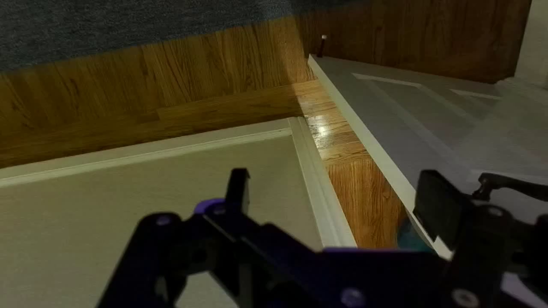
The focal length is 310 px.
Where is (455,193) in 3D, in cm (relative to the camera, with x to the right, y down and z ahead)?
(7.6, 1.6, 13.2)

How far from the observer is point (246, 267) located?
0.09 m

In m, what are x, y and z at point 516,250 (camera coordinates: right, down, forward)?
(0.085, 0.034, 0.112)

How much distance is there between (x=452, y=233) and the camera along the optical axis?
13.1 centimetres

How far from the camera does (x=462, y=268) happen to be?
8.1 cm

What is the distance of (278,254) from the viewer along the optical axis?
8.9 cm

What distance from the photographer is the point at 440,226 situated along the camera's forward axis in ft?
0.46

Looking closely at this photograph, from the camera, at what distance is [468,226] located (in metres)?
0.10

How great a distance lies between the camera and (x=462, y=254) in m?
0.09

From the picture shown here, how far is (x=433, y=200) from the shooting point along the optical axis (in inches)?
5.76

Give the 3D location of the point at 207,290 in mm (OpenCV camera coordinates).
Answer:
(-133, 265, 616)

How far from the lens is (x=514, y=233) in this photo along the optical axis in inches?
4.29
